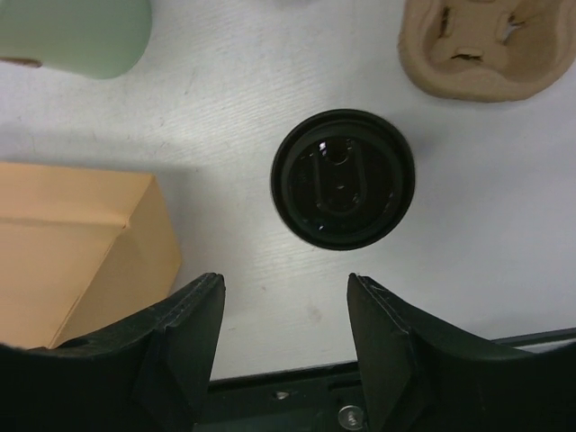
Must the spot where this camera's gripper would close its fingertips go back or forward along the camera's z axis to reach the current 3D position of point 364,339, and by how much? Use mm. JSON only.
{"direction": "back", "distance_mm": 35}

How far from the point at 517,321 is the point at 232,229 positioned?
0.916 ft

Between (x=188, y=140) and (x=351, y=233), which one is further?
(x=188, y=140)

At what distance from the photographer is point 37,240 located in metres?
0.236

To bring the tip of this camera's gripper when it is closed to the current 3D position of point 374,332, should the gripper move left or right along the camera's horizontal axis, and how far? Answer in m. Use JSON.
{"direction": "right", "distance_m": 0.028}

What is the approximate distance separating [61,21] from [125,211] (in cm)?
12.8

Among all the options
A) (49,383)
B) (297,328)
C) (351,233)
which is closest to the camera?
(49,383)

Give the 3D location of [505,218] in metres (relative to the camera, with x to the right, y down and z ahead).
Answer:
(0.189, 0.003, 0.303)

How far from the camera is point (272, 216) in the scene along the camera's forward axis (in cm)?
33.2

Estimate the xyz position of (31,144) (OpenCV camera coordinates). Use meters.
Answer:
(-0.254, -0.070, 0.348)

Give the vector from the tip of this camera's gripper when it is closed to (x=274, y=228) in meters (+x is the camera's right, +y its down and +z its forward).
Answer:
(-0.008, -0.006, 0.185)

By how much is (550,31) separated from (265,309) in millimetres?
310

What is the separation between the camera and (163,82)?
1.034 ft

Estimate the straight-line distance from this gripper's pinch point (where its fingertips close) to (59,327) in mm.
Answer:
133

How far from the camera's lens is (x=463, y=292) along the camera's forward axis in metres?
0.324

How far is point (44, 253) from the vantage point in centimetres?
22.8

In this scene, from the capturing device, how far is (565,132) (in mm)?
281

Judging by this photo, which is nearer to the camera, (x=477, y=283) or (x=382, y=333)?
(x=382, y=333)

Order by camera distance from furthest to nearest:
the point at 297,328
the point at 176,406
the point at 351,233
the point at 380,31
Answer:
the point at 297,328, the point at 380,31, the point at 351,233, the point at 176,406

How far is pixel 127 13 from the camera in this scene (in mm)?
273

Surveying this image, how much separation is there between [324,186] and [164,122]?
189 mm

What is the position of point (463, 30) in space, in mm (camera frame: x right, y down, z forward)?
(127, -132, 251)

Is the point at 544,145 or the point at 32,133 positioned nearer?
the point at 544,145

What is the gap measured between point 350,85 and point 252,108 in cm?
8.6

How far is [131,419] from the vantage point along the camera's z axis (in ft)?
0.205

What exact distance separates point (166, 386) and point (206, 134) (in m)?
0.271

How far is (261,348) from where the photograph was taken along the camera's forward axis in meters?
0.368
